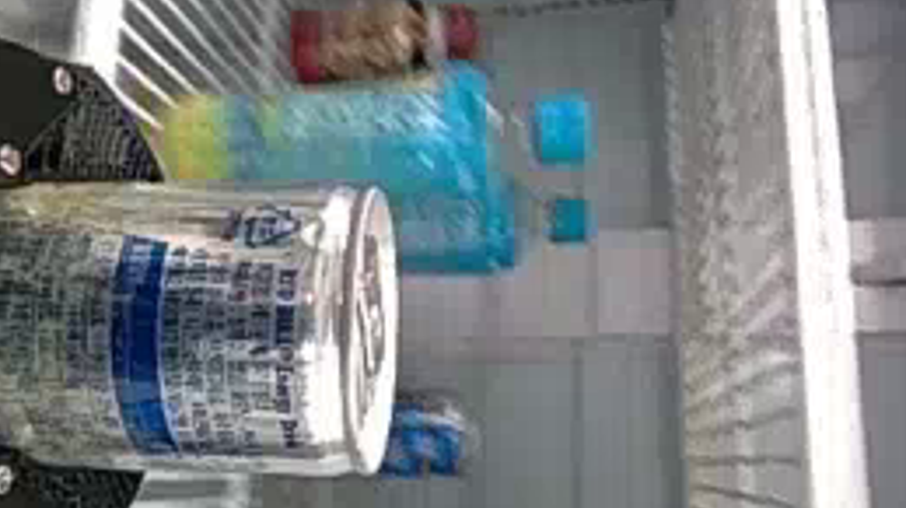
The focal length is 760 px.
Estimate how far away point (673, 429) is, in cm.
57.2
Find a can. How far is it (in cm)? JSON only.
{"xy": [96, 327], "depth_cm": 11.9}
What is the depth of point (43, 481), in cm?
13.8
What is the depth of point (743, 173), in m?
0.374
